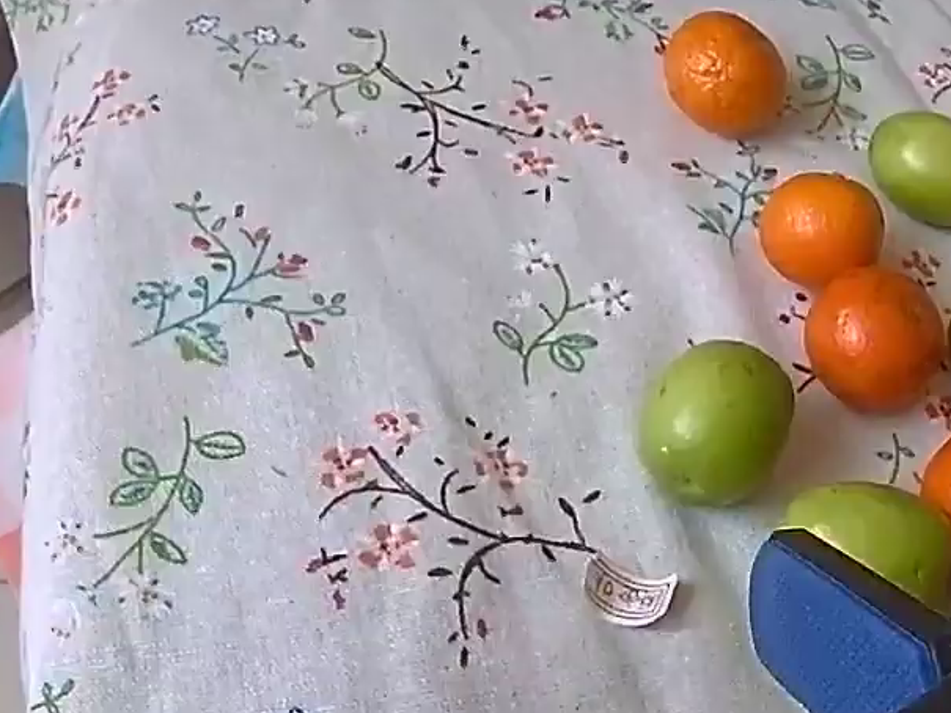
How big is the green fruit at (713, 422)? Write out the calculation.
True size ≈ 3.3 cm
Edges: (677, 499), (751, 344)
Size in the image = √((751 − 677)² + (499 − 344)²) = 172 px
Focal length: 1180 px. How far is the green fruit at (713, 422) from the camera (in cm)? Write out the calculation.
Depth = focal length × true size ÷ size in the image = 1180 × 3.3 ÷ 172 = 22.6 cm
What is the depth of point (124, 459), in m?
0.233
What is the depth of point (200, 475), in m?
0.231
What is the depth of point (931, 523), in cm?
19.8
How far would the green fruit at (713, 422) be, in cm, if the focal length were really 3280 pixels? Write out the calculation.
Depth = focal length × true size ÷ size in the image = 3280 × 3.3 ÷ 172 = 62.9 cm
